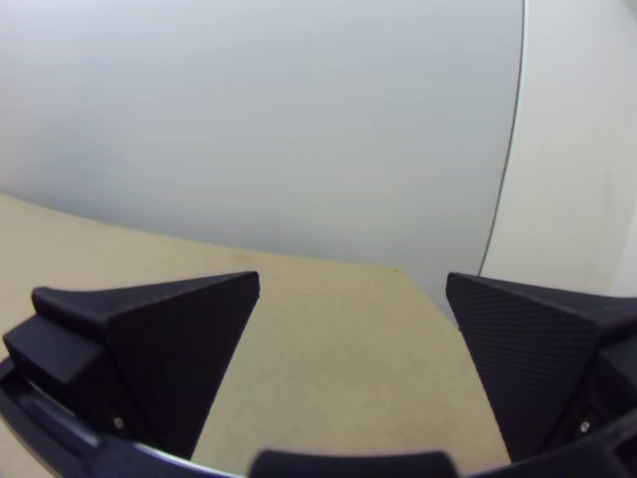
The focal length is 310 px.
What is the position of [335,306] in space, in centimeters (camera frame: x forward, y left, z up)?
(41.4, -2.2, -9.4)

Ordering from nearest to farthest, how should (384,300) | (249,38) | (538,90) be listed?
(384,300), (249,38), (538,90)

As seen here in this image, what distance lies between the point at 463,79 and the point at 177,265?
69.4 cm

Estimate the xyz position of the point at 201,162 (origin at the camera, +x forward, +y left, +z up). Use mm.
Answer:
(559, 236, 145)

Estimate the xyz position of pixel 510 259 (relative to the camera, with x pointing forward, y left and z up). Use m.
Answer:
(0.674, -0.490, -0.067)

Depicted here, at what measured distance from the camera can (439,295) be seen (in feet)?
2.429

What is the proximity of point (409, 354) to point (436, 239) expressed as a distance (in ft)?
1.395

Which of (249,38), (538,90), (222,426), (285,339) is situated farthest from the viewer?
(538,90)

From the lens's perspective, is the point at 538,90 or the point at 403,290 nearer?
the point at 403,290

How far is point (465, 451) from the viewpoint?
186 millimetres

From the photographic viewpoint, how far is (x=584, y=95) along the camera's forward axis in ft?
1.433

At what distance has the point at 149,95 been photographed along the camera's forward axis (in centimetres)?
49.9

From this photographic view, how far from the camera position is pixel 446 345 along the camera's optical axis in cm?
34.4

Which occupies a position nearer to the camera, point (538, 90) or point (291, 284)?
point (291, 284)

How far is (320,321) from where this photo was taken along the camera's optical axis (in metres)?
0.371

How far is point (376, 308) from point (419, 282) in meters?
0.339

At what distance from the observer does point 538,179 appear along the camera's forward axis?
58.4 centimetres

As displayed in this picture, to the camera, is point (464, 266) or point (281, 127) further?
point (464, 266)

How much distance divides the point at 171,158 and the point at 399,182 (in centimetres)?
48.3

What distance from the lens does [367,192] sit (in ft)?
2.053

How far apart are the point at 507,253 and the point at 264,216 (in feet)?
1.994

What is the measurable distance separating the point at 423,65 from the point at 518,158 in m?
0.344

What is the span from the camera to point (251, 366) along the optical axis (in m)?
0.272
